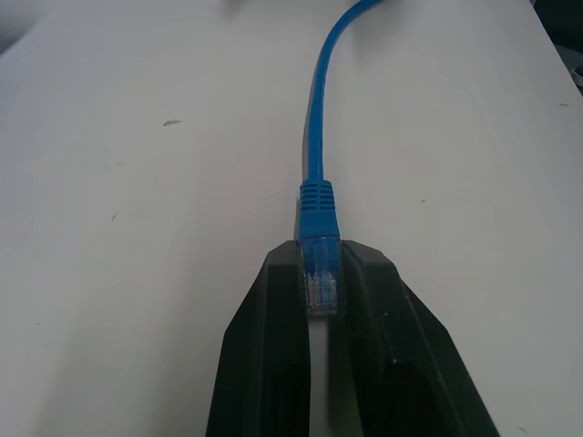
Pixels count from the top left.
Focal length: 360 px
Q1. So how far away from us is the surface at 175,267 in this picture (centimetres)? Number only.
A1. 10.4

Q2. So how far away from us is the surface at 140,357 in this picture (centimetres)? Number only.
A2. 9.1

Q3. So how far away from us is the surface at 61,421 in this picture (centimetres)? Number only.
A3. 8.3

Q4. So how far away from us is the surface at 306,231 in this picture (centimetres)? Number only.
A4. 9.4

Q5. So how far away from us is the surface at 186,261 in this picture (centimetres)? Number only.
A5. 10.5

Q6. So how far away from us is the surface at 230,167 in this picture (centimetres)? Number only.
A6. 12.4

